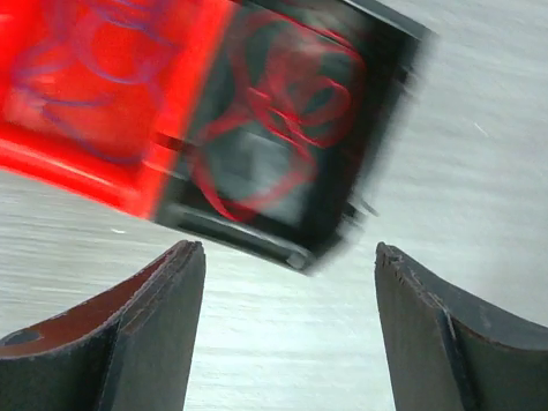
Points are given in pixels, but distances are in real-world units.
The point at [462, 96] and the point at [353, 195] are 13.9 cm apart.
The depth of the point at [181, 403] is 12.5 cm.
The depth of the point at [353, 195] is 30.9 cm.
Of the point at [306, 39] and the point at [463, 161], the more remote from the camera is the point at [463, 161].
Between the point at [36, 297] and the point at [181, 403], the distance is 25.2 cm.
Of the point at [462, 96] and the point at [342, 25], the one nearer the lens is the point at [342, 25].
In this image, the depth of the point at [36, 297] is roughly 33.2 cm.
